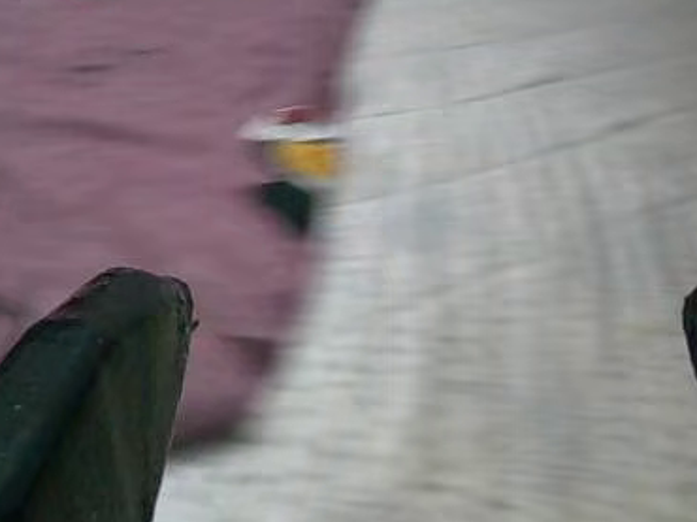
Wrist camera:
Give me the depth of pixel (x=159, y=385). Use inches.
Approximately 3.6 in
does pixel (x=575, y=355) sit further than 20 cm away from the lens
Yes
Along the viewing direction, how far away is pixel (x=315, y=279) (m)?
Approximately 0.420 m
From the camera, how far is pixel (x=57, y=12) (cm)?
Approximately 59.5 cm
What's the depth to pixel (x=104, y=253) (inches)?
Approximately 14.4 in
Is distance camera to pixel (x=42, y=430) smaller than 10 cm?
Yes
